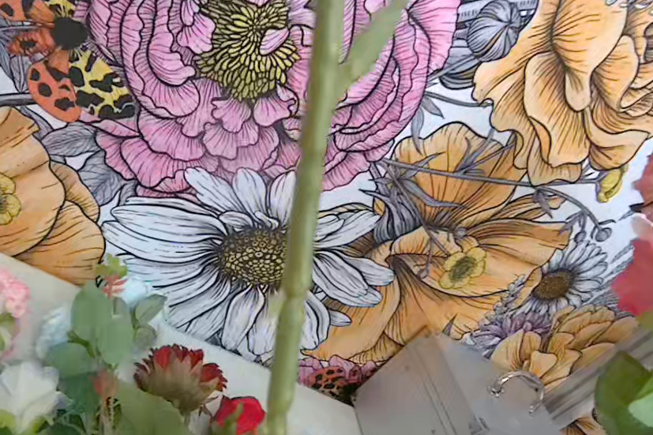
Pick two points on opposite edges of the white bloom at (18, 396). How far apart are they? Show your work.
True span ≈ 5.0 cm
Opposite edges: (12, 364), (26, 434)
Span in pixels = √((26 - 12)² + (434 - 364)²) = 71 px
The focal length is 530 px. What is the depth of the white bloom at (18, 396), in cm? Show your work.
Distance from the camera = focal length · true span / span in pixels = 530 · 5.0 / 71 = 37.3 cm
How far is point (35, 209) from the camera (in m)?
0.535
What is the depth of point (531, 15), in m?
0.484
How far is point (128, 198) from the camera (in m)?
0.540
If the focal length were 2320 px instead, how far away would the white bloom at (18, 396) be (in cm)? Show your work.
Distance from the camera = focal length · true span / span in pixels = 2320 · 5.0 / 71 = 163.4 cm
